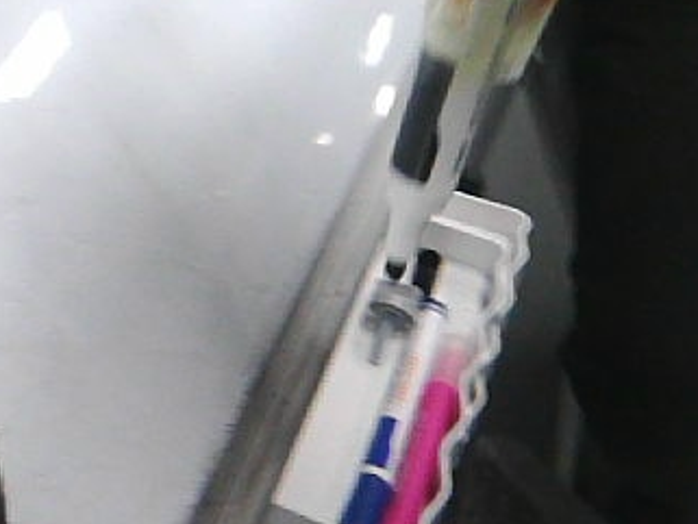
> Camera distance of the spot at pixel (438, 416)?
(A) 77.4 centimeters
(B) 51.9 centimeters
B
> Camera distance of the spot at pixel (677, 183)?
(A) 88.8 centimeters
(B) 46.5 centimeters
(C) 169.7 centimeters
A
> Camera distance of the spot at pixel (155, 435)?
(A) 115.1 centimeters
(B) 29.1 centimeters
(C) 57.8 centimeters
B
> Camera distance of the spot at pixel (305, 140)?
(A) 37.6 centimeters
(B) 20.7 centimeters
A
